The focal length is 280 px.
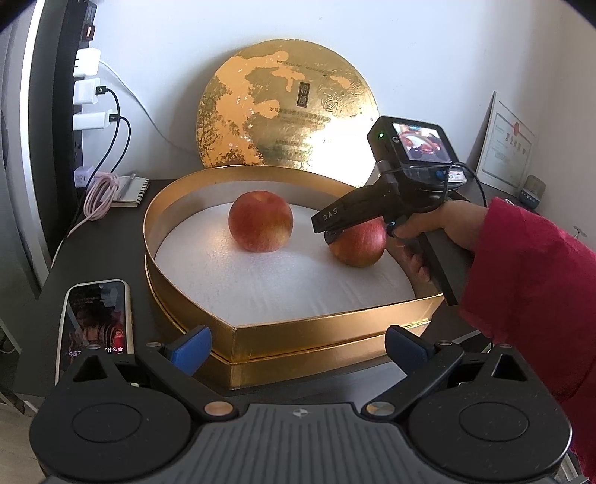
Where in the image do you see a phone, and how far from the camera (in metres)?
(95, 317), 0.214 metres

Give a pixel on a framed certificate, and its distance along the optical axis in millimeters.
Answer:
[507,149], 741 millimeters

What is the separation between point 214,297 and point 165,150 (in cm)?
38.3

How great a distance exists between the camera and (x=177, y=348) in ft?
0.327

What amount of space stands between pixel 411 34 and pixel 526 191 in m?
0.794

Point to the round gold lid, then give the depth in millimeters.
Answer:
(289, 108), 445 millimeters

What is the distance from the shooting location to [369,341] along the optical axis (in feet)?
0.820

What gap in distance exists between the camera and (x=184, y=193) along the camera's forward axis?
35.2cm

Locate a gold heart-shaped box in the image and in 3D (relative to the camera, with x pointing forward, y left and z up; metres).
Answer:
[320,331], at (0.208, -0.014, -0.056)

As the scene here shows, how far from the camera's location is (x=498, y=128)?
67.8 cm

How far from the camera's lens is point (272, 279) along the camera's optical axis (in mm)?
321

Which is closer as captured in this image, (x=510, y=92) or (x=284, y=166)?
(x=284, y=166)

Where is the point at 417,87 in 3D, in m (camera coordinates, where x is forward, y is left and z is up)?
(0.557, -0.290, 0.436)

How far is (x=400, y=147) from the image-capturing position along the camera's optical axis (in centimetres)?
21.9

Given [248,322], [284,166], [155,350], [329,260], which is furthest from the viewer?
[284,166]

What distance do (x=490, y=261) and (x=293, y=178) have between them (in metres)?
0.370

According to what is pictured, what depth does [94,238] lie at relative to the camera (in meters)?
0.317

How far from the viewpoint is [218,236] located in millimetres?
363

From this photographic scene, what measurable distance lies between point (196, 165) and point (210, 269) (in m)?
0.324

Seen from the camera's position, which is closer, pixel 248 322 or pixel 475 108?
pixel 248 322

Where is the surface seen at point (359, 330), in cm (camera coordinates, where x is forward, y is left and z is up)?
(23.0, -4.9, -6.2)
